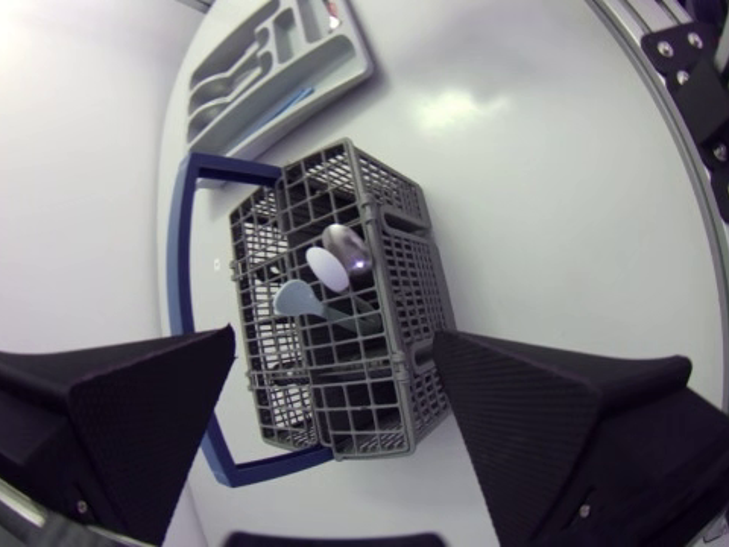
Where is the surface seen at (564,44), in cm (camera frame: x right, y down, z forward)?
(19.9, -21.1, 23.5)

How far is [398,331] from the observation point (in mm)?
211

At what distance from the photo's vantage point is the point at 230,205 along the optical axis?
0.51m

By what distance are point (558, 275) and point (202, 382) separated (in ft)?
0.88

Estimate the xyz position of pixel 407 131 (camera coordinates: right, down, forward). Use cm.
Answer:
(4.7, -14.6, 33.5)

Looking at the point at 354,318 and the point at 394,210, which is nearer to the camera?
the point at 354,318

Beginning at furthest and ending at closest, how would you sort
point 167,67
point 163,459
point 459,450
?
point 167,67 → point 459,450 → point 163,459

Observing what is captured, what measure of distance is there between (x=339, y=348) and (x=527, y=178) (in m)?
0.21

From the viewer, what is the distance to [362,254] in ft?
0.68

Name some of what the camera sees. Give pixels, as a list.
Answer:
- cutlery basket (371,342)

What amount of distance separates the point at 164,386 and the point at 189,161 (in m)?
0.17

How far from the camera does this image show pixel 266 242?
27.7cm

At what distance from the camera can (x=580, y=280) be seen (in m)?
0.24

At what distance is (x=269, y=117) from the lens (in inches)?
17.97

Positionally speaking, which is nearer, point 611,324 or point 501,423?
point 501,423

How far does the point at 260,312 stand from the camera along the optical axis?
272 mm

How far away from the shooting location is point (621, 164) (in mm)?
218

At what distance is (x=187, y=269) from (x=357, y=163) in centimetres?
12.9
